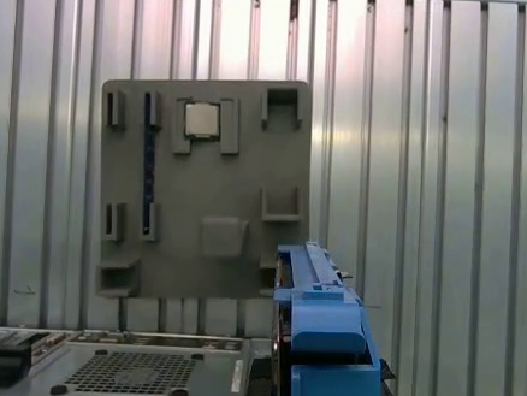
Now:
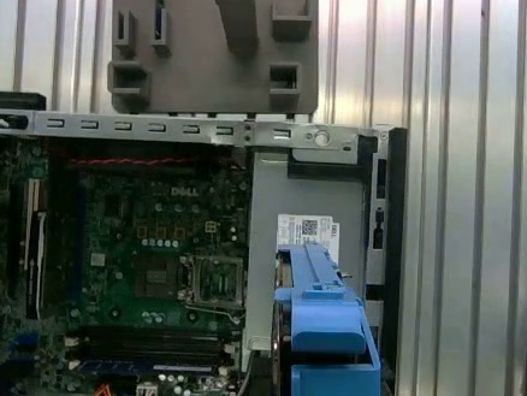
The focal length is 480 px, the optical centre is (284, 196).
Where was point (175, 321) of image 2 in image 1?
out of view
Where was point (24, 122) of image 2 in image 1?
out of view
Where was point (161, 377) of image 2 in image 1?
out of view
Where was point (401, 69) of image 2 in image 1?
[393, 248]
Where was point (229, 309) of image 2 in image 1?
out of view
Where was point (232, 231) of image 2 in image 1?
out of view
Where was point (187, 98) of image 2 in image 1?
[176, 284]
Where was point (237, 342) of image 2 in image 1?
out of view
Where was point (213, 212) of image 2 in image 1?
out of view
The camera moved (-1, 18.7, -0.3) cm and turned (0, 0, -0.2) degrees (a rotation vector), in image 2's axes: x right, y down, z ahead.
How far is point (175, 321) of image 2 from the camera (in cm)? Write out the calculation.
Match in image 1: out of view, so can't triangulate
Estimated depth ≈ 46.2 cm
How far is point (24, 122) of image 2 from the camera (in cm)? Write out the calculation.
Match in image 1: out of view, so can't triangulate
Estimated depth ≈ 30.7 cm
